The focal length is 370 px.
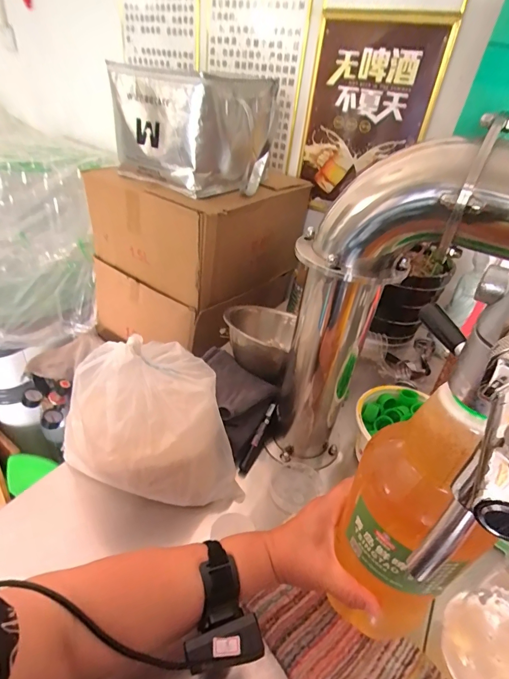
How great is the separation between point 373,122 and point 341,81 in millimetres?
142

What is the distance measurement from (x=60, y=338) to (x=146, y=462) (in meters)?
0.972

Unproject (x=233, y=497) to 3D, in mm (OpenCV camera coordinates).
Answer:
(-32, 240, 562)

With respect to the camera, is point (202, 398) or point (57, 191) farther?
point (57, 191)

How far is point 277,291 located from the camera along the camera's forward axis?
51.16 inches

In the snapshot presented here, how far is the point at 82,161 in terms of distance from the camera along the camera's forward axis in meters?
1.525

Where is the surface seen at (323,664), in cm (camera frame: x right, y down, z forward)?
(7.4, 35.3, 40.3)

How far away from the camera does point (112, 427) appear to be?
0.451m

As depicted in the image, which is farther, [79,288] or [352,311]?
[79,288]

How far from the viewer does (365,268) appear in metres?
0.441

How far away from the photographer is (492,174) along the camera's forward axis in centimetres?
34.6

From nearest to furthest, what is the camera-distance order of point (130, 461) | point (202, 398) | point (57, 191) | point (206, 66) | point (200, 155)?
point (130, 461) < point (202, 398) < point (200, 155) < point (206, 66) < point (57, 191)

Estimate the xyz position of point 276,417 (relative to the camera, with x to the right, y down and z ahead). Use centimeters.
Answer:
(3.8, 13.6, 64.3)

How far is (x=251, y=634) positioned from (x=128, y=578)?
0.126m

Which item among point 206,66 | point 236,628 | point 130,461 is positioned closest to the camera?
point 236,628

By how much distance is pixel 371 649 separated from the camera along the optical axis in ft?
1.383

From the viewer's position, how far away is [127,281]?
1.076m

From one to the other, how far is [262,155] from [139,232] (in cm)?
37.3

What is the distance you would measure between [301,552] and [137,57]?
144.8 centimetres

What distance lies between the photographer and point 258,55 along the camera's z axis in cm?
104.0

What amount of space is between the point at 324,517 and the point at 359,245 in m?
0.303

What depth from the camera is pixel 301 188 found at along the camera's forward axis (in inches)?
43.85
